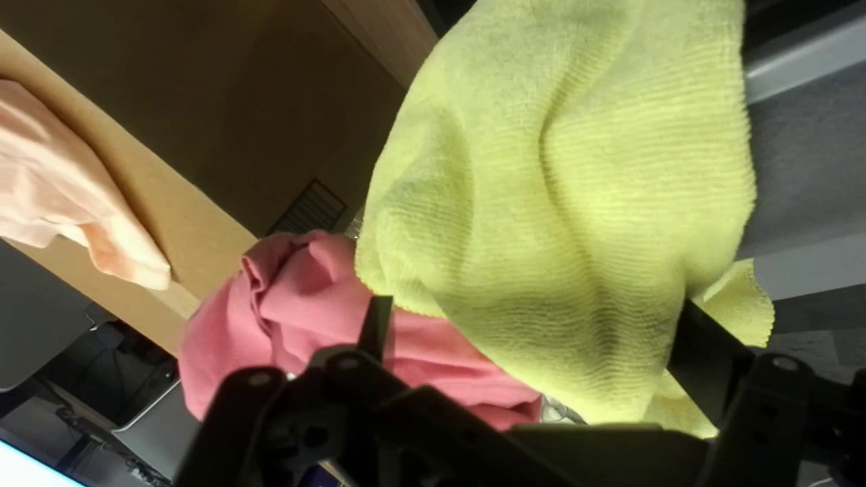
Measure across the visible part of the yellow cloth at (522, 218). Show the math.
Physical span ~ 12.3 cm
Opposite edges: (364, 218), (748, 218)
Apparent span = 748 - 364 = 384 px
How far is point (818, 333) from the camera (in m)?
1.393
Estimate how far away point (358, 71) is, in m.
0.519
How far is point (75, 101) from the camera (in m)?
0.337
